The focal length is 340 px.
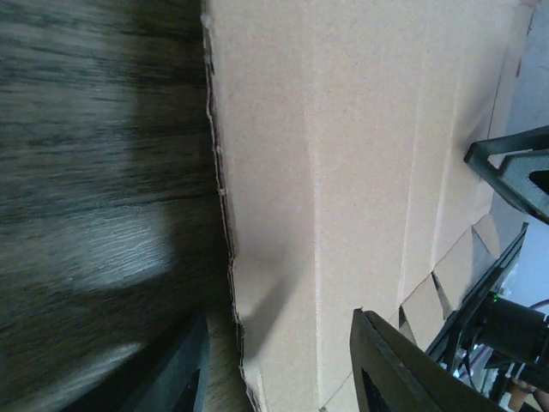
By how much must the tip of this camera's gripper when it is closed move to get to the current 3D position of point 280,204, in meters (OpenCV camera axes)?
(0.000, -0.036, 0.011)

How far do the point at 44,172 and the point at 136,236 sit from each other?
2.3cm

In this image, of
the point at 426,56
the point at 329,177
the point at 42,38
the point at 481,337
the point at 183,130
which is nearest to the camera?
the point at 42,38

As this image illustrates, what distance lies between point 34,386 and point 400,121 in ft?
0.513

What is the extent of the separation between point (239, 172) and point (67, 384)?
0.064 m

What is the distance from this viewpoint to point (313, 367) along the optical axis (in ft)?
0.479

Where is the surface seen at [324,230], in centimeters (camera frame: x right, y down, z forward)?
(1.8, 0.8, 12.8)

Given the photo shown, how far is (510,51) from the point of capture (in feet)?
0.871

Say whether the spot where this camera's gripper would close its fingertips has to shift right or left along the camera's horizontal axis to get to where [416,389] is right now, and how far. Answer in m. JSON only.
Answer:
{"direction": "right", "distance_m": 0.022}

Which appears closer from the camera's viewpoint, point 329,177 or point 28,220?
point 28,220

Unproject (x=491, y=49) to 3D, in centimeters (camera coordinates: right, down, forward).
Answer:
(14.8, -11.0, 23.0)

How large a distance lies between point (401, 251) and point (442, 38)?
113mm

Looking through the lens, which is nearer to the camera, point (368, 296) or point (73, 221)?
point (73, 221)

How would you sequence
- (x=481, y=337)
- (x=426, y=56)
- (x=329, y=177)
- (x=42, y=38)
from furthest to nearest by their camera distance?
(x=481, y=337) → (x=426, y=56) → (x=329, y=177) → (x=42, y=38)

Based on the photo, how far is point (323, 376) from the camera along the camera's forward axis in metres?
0.155

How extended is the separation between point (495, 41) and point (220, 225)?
0.248m

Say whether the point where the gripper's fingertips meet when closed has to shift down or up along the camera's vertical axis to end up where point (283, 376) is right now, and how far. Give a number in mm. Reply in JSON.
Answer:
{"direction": "down", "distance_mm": 30}

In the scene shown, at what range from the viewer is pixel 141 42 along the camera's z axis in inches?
2.67

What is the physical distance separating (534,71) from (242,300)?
406mm

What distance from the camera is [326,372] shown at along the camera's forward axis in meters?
0.156

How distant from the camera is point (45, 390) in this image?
0.071 meters

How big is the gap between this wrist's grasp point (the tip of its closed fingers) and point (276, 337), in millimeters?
29

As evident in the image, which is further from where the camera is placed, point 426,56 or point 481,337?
point 481,337

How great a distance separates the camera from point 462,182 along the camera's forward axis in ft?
0.833

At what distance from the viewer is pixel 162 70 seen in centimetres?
7.2

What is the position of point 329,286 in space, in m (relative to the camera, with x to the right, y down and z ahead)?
(0.022, 0.032, 0.140)

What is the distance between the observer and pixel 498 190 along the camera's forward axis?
249mm
